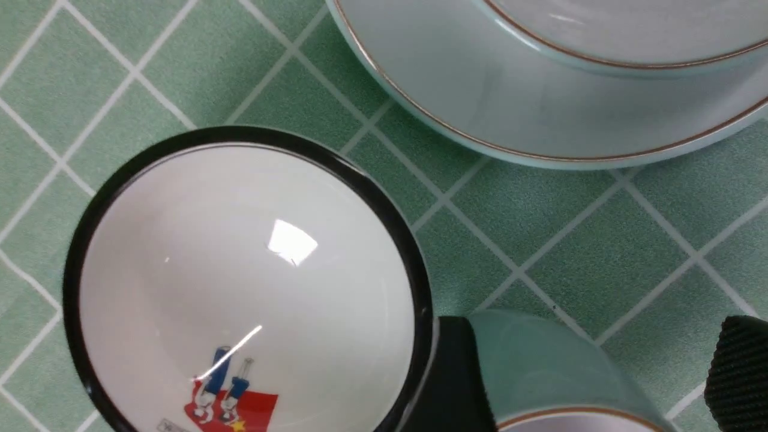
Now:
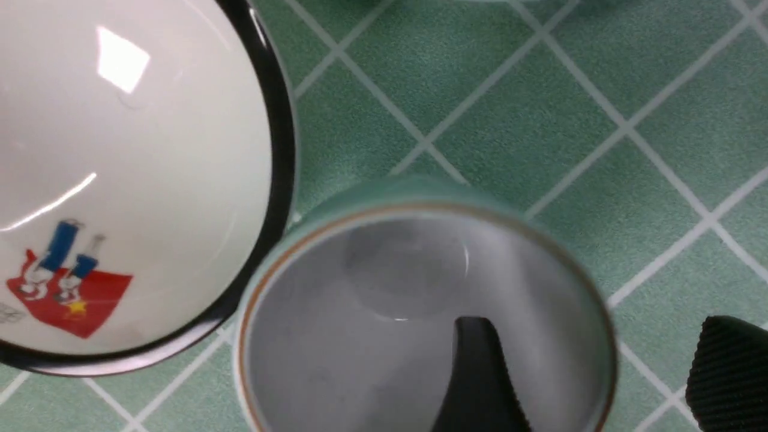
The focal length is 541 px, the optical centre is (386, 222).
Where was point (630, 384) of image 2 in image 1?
out of view
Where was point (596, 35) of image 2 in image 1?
[670, 182]
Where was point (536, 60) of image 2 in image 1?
[618, 203]
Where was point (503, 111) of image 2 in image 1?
[588, 246]
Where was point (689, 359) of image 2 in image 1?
on the gripper
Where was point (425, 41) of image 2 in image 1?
[519, 190]
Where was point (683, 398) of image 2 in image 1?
on the gripper
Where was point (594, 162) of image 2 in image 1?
[669, 287]
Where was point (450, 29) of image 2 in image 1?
[541, 179]
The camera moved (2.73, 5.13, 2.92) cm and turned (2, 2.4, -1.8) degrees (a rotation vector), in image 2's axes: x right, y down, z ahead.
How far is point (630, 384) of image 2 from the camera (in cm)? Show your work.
Match in image 1: out of view, so can't triangulate
Estimated depth ≈ 17.8 cm
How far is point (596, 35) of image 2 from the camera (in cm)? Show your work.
Match in image 1: (670, 182)
Lens distortion: small
Without the rotation = (670, 182) rotated by (-2, -2.4, 1.8) degrees = (642, 210)
Shift in y = 210 − 35 = 175 px
Pixels from centre = 210 − 222 = -12 px
Depth = (focal length × move down − pixels from centre × move ahead) / shift = (541 × 5.13 − (-12) × 2.92) / 175 = (2775.33 − (-35.04)) / 175 = 2810.37 / 175 = 16.1 cm
